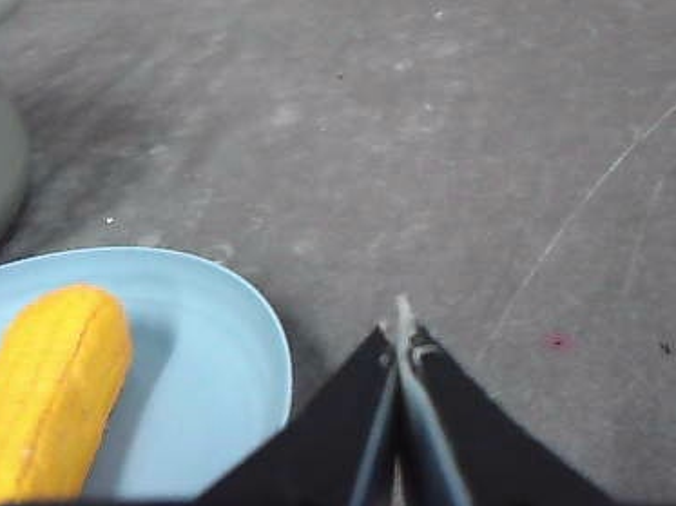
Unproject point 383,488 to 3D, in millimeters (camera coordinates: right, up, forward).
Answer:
(6, -31, 111)

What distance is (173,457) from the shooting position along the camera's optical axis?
11.12 inches

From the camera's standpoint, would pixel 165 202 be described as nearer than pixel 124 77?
Yes

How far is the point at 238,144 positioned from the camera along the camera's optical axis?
462 mm

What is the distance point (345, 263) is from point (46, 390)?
135 millimetres

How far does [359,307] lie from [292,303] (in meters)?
0.03

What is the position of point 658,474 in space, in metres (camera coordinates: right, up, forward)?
(0.096, -0.066, 0.245)

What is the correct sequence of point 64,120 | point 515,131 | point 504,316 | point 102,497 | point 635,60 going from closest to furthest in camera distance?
point 102,497 → point 504,316 → point 515,131 → point 635,60 → point 64,120

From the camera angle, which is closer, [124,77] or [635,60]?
[635,60]

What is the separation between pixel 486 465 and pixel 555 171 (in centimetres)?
31.5

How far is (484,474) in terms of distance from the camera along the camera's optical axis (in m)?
0.09

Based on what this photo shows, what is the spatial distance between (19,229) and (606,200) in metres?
0.29

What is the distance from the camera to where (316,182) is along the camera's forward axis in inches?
16.34

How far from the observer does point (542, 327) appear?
303 mm

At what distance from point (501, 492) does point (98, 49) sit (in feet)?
1.98

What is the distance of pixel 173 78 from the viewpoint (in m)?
0.55

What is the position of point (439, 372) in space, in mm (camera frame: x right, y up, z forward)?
(14, -16, 110)

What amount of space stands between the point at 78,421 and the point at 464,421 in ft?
0.68

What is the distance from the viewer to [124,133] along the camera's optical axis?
501 millimetres

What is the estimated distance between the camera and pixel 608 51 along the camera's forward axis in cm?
47.2

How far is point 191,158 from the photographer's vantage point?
46.1 centimetres

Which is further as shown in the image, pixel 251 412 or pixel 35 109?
pixel 35 109

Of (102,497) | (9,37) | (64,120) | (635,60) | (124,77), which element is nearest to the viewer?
(102,497)
